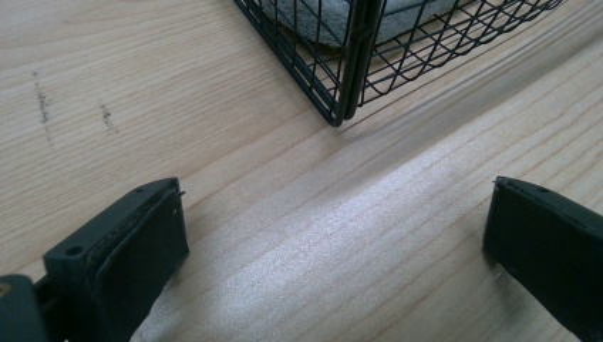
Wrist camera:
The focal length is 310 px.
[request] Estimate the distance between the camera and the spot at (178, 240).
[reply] approx. 8.0 cm
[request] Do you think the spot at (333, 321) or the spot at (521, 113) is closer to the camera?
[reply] the spot at (333, 321)
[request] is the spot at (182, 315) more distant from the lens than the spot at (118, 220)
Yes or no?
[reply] yes
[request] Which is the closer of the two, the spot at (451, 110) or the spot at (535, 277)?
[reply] the spot at (535, 277)
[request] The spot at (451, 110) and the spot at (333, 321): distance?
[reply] approx. 8.9 cm
